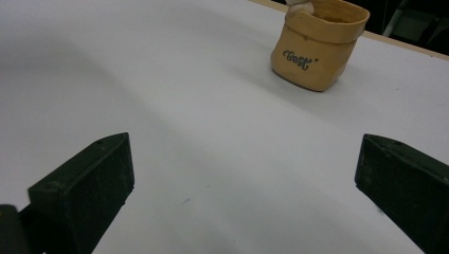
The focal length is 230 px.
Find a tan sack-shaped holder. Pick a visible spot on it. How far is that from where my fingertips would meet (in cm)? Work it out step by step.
Where the fingertips would meet: pixel (242, 140), depth ≈ 11.2 cm
Tan sack-shaped holder: pixel (312, 51), depth ≈ 22.7 cm
Ahead = object depth - fingertip depth = 22.7 - 11.2 = 11.5 cm
Right of the fingertips ≈ 7.9 cm
Down from the fingertips ≈ -8.1 cm
Distance = √(ahead² + right² + down²) = √(11.5² + 7.9² + (-8.1)²) = 16.1 cm
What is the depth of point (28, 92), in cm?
23.6
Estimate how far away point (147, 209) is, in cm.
15.5
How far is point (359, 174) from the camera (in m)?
0.087
